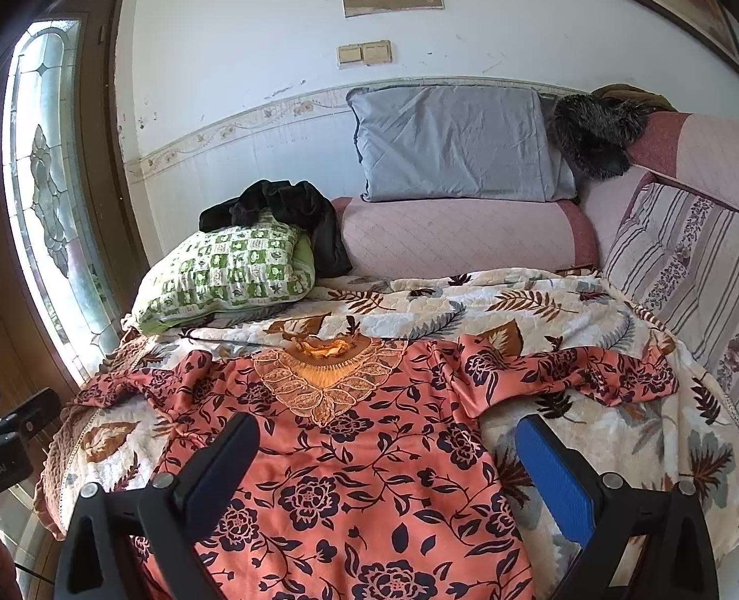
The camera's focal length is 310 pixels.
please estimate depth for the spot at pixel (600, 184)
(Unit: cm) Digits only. 71.7
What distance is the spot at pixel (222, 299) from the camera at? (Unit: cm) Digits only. 67.2
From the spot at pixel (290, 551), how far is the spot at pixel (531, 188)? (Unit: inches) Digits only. 37.9
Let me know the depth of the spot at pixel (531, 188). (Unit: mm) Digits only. 762
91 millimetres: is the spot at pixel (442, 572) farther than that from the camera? Yes.
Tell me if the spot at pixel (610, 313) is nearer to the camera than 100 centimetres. Yes.
